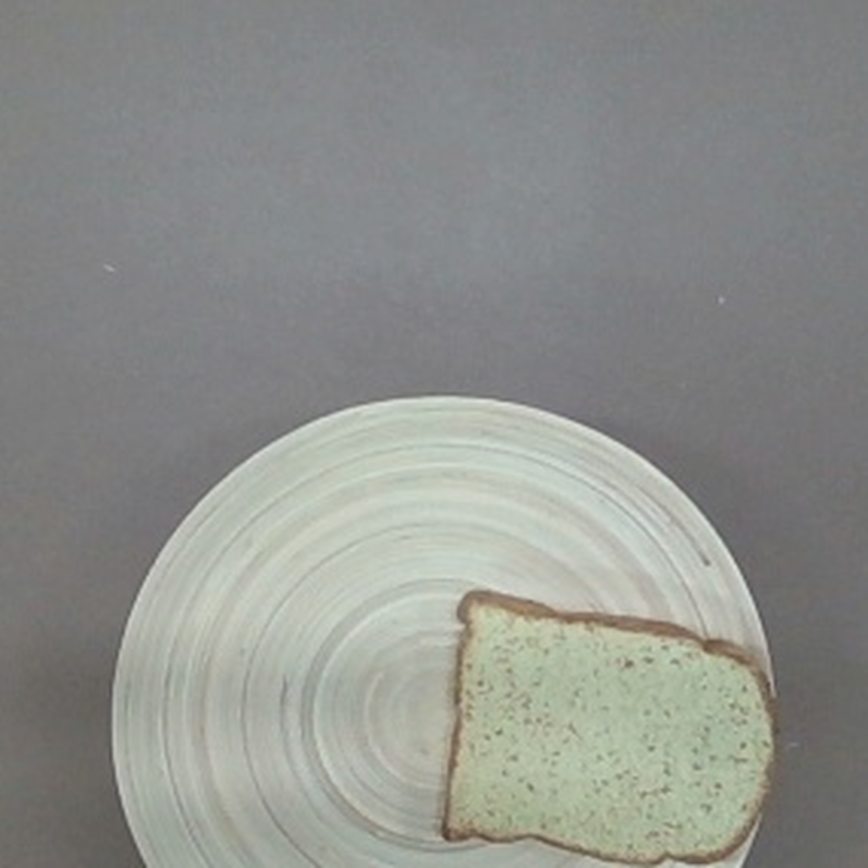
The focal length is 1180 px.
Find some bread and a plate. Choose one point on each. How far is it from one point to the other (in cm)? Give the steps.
Bread: at (616, 738), depth ≈ 51.9 cm
Plate: at (284, 711), depth ≈ 55.3 cm
Difference in the image plane ≈ 14.9 cm
Depth difference = 55.3 − 51.9 = 3.4 cm
Distance = √(difference in the image plane² + depth difference²) = √(14.9² + 3.4²) = 15.3 cm
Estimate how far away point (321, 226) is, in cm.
53.8
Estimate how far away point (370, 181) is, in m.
0.53
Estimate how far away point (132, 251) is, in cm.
54.1
